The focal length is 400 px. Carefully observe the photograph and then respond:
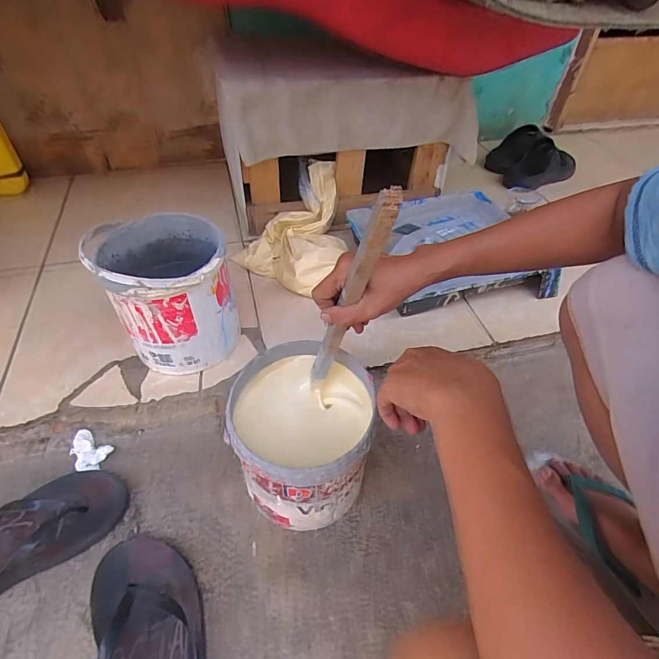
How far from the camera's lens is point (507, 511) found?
0.201m

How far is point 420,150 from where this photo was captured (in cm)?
86.7

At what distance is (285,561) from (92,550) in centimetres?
24.7

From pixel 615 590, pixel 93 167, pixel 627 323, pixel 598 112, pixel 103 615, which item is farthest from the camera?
pixel 598 112

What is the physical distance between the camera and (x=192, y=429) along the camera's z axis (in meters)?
0.633

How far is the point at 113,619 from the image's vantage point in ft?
1.463

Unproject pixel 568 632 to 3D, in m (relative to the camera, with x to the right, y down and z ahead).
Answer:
(0.100, 0.126, 0.167)

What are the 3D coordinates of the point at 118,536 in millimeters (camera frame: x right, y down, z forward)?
(-277, 271, 525)

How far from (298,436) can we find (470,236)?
1.015 ft

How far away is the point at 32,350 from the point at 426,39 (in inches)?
32.33

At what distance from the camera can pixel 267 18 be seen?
0.672 m

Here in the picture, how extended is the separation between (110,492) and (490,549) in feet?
1.761

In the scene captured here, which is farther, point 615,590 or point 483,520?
point 615,590

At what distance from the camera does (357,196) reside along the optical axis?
90.0cm

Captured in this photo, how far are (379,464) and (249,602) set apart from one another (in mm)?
246

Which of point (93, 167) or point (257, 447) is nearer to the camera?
point (257, 447)

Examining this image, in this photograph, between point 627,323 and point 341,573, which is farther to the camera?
point 341,573

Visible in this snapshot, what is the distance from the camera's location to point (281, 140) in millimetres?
713

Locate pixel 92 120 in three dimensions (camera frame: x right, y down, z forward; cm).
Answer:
(-56.8, -50.1, 96.1)

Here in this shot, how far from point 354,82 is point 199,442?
0.650 metres

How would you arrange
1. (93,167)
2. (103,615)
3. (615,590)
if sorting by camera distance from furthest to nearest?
(93,167) → (615,590) → (103,615)

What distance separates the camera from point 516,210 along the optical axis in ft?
3.105

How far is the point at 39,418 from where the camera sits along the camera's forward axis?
22.89 inches
